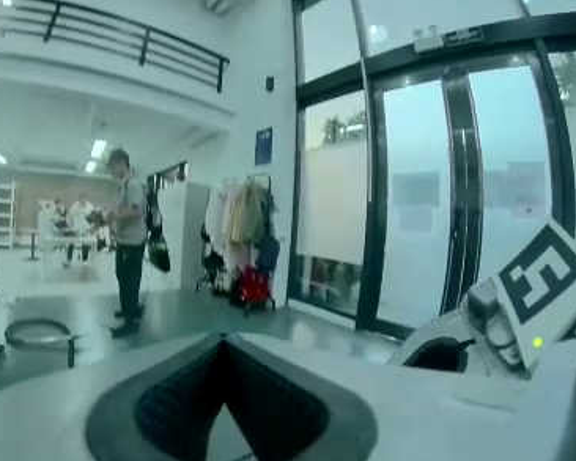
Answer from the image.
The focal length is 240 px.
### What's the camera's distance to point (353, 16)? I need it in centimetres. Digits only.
217

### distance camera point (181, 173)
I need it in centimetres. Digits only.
442

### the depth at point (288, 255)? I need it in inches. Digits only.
111

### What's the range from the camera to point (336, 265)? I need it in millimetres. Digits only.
2557

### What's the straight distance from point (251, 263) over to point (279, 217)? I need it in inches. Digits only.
23

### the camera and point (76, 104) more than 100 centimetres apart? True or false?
true

